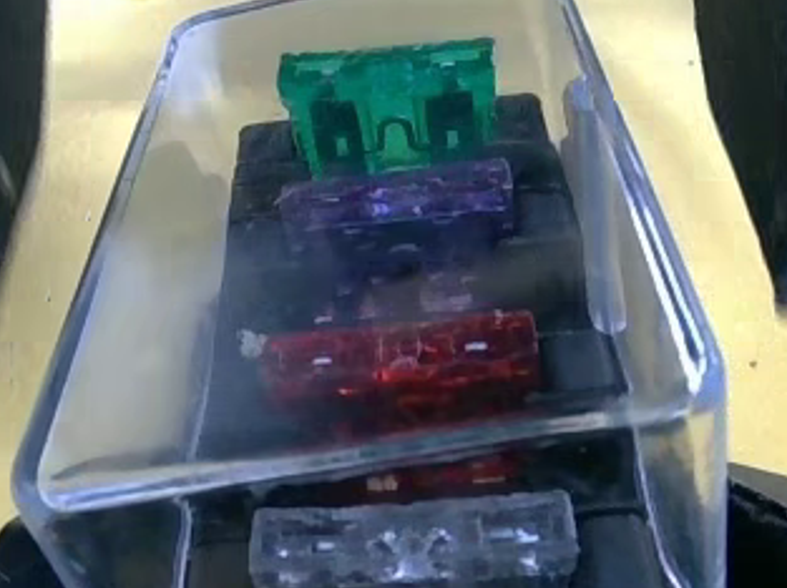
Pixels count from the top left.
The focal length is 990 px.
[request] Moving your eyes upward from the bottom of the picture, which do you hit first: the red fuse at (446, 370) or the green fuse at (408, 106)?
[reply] the red fuse
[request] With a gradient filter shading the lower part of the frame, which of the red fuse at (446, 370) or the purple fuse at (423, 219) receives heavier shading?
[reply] the red fuse
